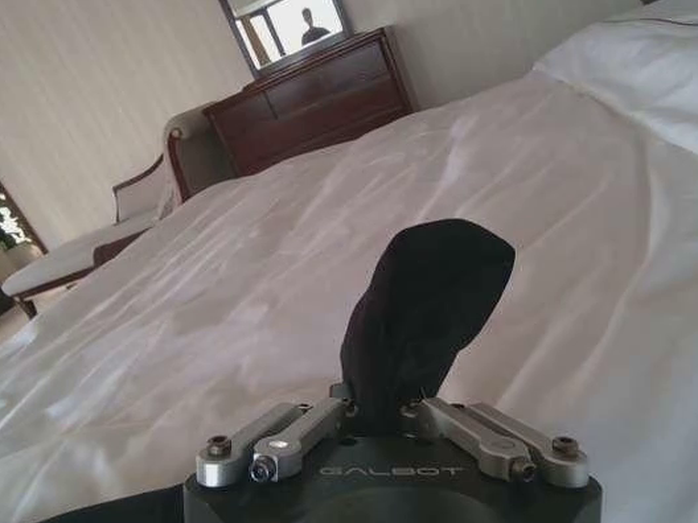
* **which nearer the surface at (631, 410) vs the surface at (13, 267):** surface at (631, 410)
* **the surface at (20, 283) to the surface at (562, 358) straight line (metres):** 4.1
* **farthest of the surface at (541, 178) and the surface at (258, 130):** surface at (258, 130)
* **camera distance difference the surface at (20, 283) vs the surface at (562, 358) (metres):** 3.2
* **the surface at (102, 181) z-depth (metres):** 4.0
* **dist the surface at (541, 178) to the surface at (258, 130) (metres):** 2.7
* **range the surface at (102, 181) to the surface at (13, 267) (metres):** 1.7
